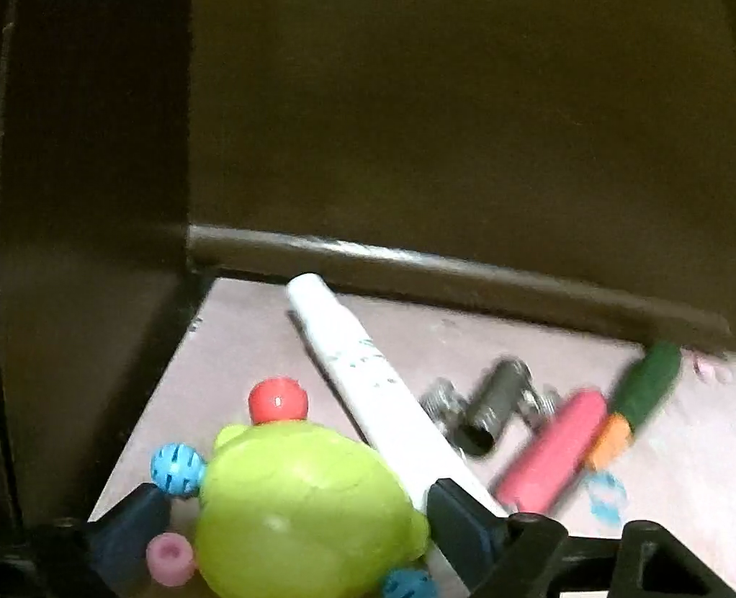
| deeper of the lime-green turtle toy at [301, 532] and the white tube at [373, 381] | The white tube. |
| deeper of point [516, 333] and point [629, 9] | Point [516, 333]. |
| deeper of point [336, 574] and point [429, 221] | Point [429, 221]. |
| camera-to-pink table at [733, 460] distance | 217 mm. |
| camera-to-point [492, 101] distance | 223 mm. |
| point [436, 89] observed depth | 222 mm. |
